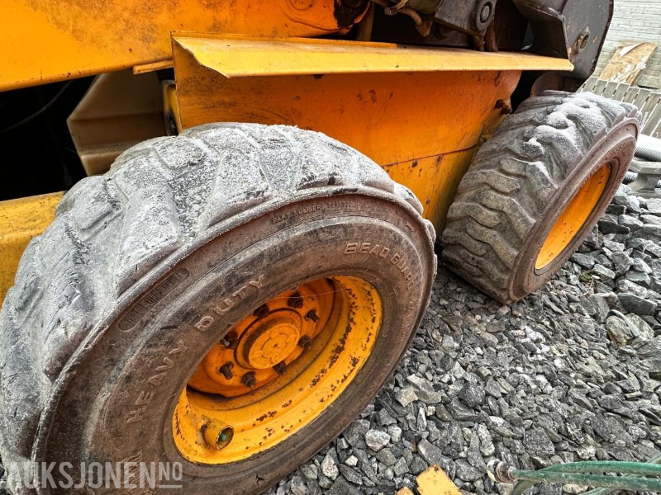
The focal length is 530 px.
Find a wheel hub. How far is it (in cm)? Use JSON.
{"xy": [276, 370], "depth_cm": 92.5}
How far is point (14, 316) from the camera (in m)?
0.65
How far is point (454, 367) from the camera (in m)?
1.15
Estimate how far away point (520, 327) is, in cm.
128.7
